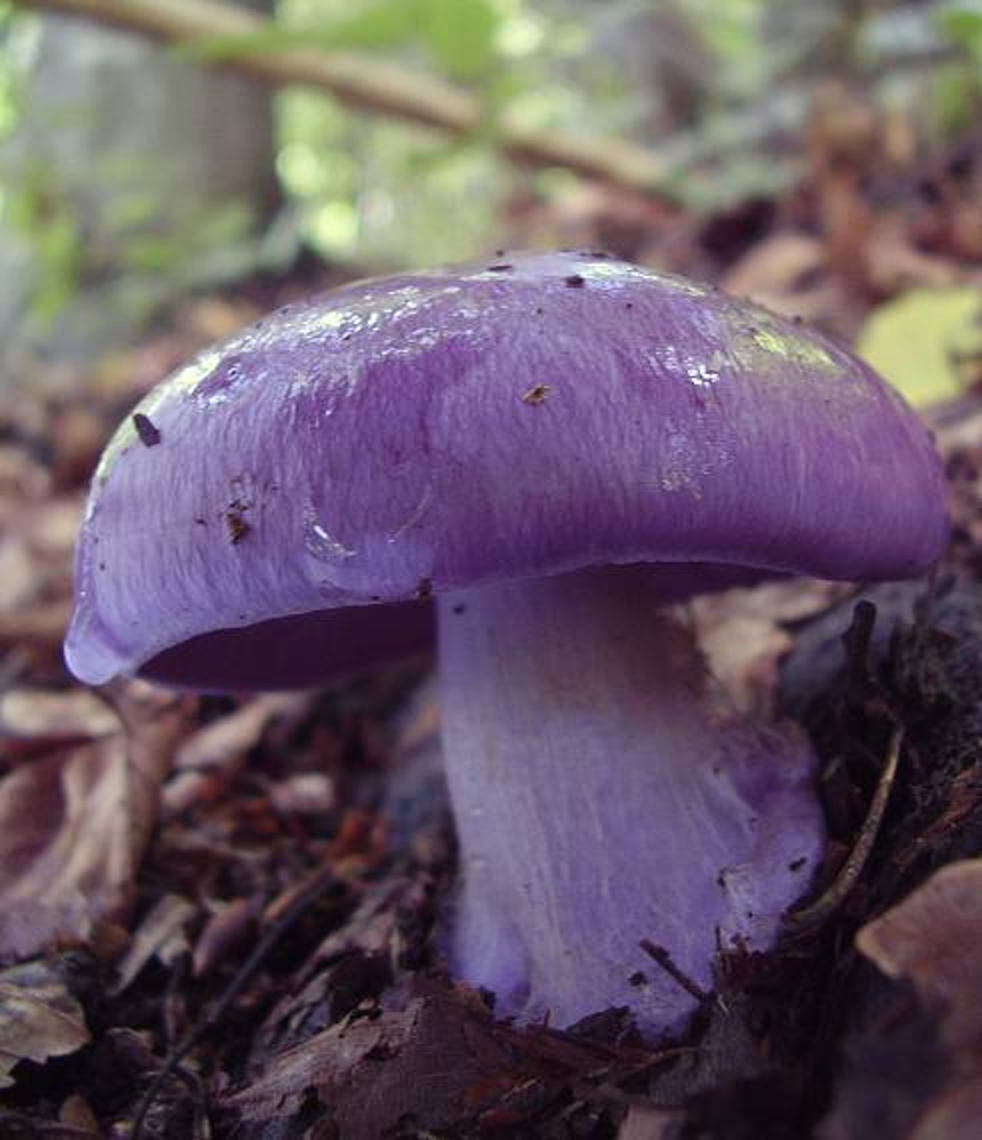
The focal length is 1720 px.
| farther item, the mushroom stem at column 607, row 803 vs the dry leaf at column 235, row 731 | dry leaf |
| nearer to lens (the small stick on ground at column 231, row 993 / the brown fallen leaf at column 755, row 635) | small stick on ground |
